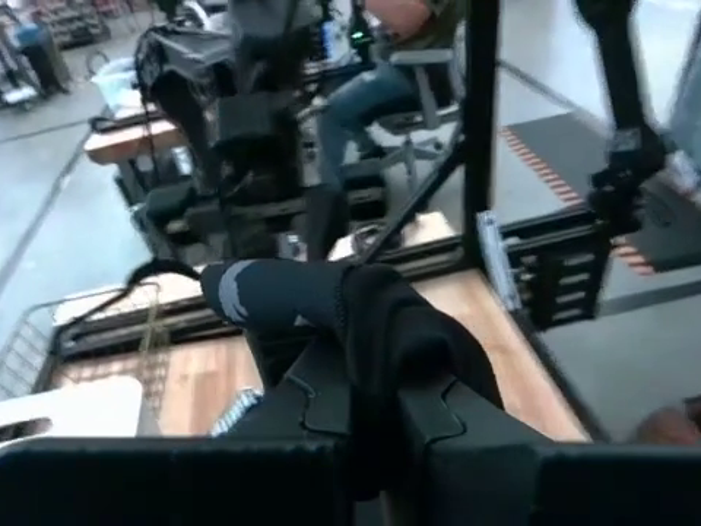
Estimate depth: the black cloth at pixel (x=332, y=316).
About 0.10 m

How far away does the spot at pixel (x=88, y=278) sit from the point where this was shot?
About 2.32 m

What's farther from the viewpoint: the spot at pixel (x=542, y=459) or the spot at pixel (x=529, y=85)?
The spot at pixel (x=529, y=85)

How far does the camera sit from the spot at pixel (x=395, y=95)?
About 2.20 m

Tell me how far into the scene the spot at pixel (x=573, y=63) sits, measured from the camera.
About 3.73 m

Is the distance from the camera to the spot at pixel (x=100, y=386) greater than the distance to the spot at pixel (x=44, y=260)? (Y/N)
N

